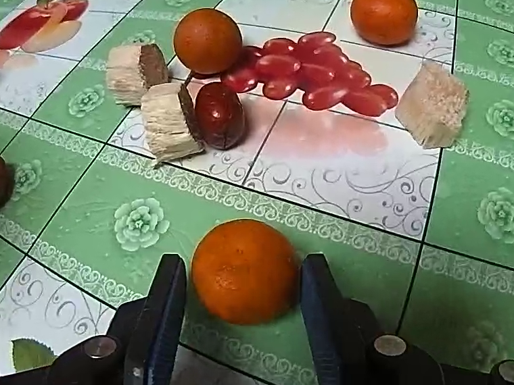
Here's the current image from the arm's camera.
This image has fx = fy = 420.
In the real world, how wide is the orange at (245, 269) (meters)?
Approximately 0.030 meters.

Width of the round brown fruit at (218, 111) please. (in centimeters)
Approximately 1.8 centimeters.

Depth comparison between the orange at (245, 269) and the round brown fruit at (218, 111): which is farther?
The round brown fruit.

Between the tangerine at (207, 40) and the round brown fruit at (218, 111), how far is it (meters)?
Approximately 0.042 meters.

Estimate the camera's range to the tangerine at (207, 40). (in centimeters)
Approximately 17.7 centimeters.

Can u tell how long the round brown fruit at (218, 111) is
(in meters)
Approximately 0.026 meters.

